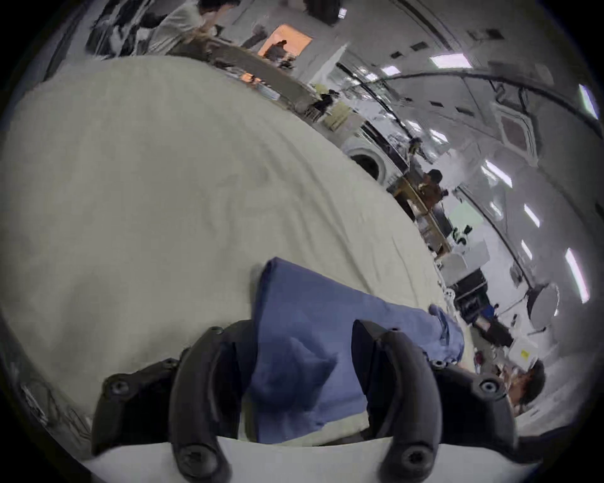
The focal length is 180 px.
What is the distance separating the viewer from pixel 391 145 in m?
1.15

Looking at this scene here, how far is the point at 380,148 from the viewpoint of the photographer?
3.885 feet

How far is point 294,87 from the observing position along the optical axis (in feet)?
2.57

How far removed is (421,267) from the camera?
587mm

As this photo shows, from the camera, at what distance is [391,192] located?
4.780 feet

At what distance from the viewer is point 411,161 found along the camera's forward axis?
1489 mm

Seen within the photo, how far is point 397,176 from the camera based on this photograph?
1.33m

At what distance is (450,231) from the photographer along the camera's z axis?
188.8cm

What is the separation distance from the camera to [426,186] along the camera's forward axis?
162.5cm
